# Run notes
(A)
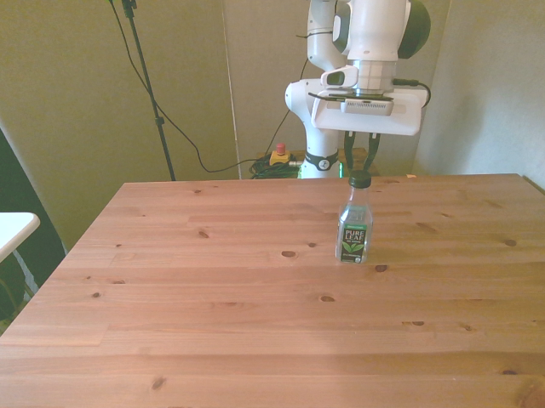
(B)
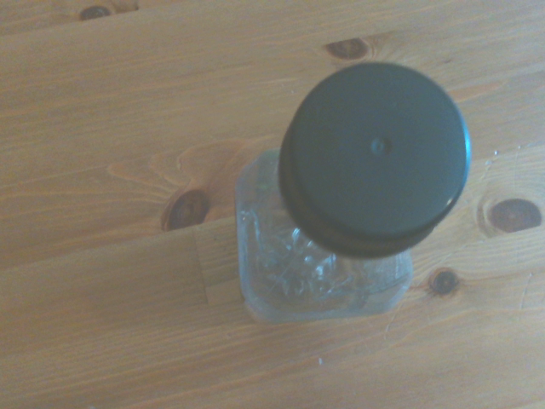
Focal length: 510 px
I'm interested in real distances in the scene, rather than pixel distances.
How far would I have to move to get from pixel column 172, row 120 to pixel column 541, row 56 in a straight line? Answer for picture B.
The 3D distance between pixel column 172, row 120 and pixel column 541, row 56 comes to 0.236 meters.
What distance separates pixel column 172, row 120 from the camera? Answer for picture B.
Pixel column 172, row 120 lies at roughly 0.311 meters from the camera.
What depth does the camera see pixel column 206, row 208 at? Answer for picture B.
The camera is separated from pixel column 206, row 208 by 0.301 meters.
